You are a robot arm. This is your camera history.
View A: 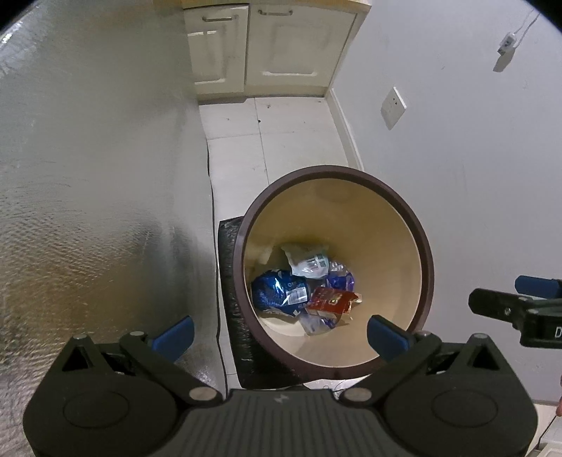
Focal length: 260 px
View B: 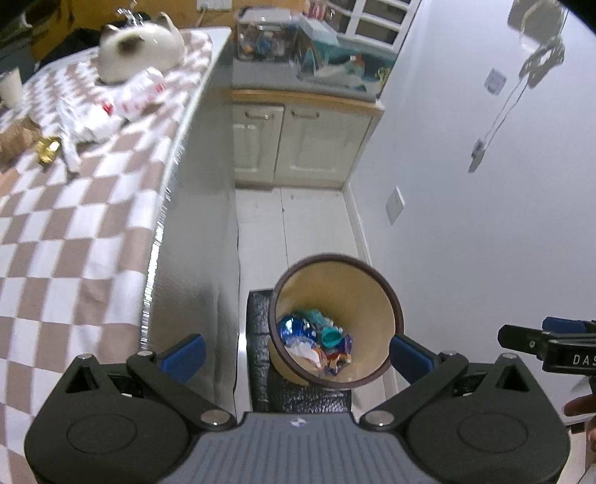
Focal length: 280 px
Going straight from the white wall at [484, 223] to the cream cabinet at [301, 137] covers 0.767 m.
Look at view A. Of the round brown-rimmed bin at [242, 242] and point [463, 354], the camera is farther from the round brown-rimmed bin at [242, 242].
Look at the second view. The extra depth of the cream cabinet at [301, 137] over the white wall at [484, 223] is 0.504 m.
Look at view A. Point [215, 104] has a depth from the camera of 0.896 m.
